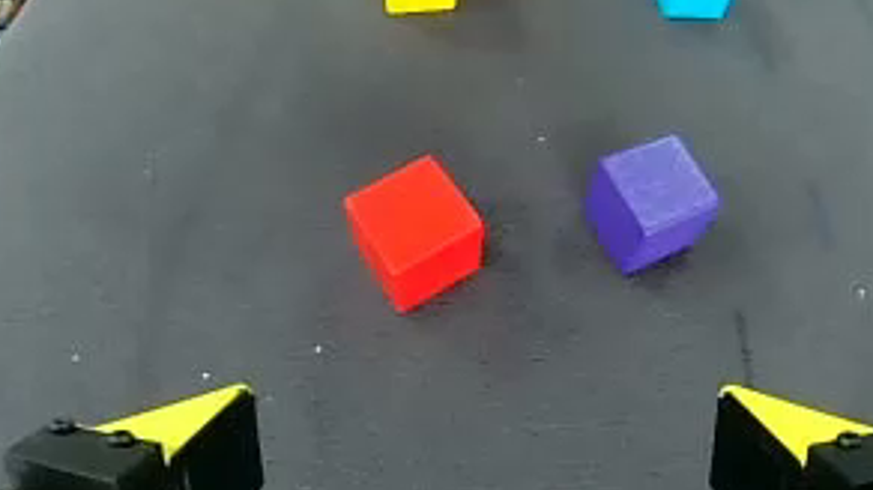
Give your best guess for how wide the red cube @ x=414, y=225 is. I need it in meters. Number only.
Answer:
0.033
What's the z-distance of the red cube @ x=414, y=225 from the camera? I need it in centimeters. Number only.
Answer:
17.7
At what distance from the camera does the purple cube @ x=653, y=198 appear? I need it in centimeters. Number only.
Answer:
18.8
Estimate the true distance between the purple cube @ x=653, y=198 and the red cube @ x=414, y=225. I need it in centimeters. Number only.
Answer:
7.1
